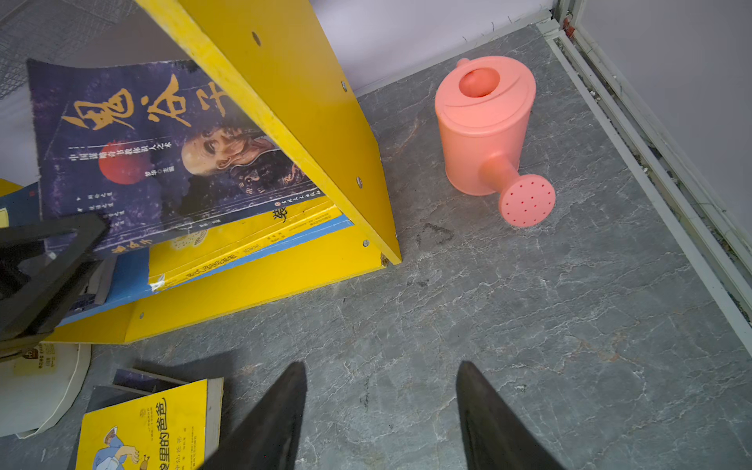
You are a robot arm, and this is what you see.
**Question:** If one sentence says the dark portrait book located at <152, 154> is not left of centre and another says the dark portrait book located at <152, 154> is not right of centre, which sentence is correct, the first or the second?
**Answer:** the second

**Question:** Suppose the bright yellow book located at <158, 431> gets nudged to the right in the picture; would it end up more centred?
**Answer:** yes

